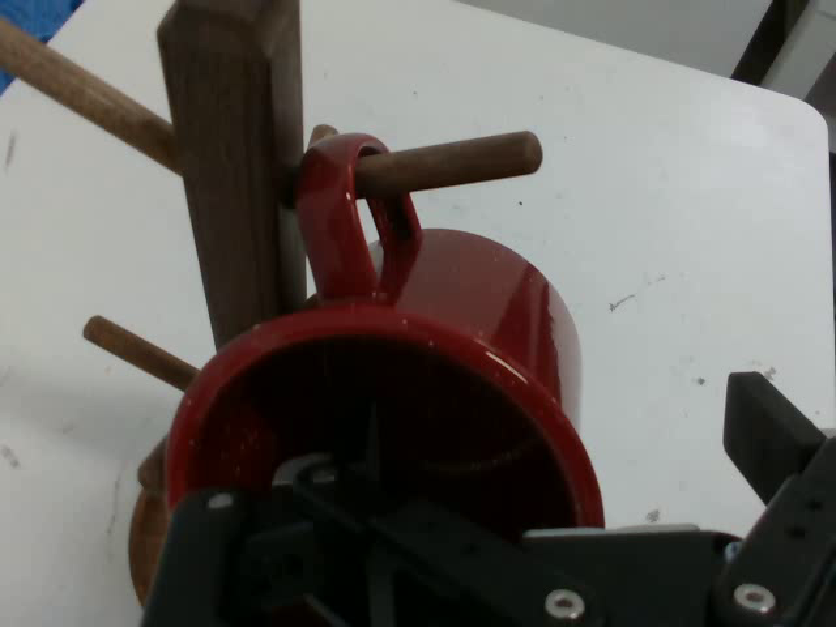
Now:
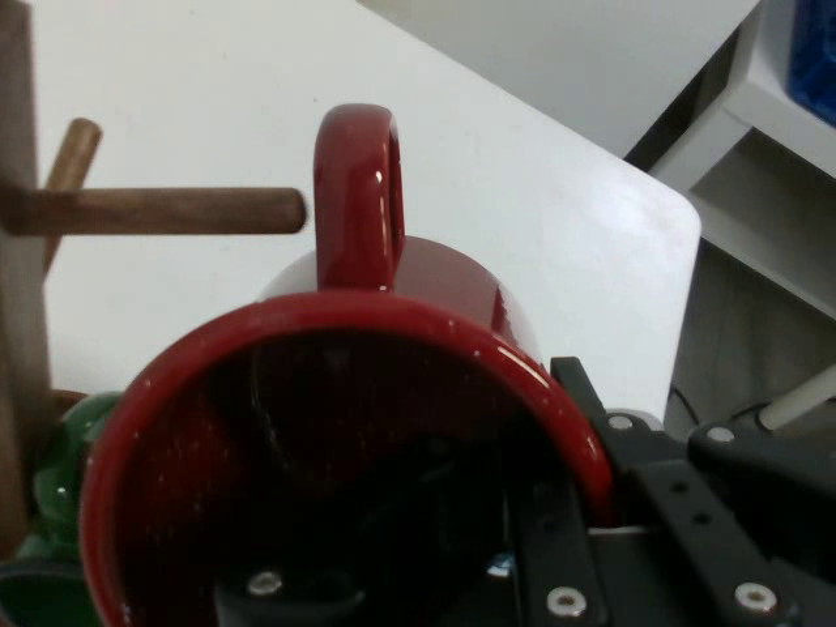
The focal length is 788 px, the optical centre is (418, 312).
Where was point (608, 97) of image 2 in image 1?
[696, 28]
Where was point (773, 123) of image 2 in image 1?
out of view
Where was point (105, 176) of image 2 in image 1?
hidden
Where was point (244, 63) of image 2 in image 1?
[345, 73]
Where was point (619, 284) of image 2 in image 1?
[756, 197]
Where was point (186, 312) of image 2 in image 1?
hidden
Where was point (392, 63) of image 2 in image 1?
[479, 39]
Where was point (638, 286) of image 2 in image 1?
[776, 196]
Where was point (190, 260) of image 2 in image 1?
hidden
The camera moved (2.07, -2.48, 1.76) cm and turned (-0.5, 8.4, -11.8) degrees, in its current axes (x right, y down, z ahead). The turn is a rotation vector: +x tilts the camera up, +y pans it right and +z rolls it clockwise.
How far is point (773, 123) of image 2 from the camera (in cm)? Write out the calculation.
In image 1: out of view, so can't triangulate
Depth by eye ≈ 96.7 cm
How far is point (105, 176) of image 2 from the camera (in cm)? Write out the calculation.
In image 1: hidden, so can't triangulate
Depth by eye ≈ 48.8 cm
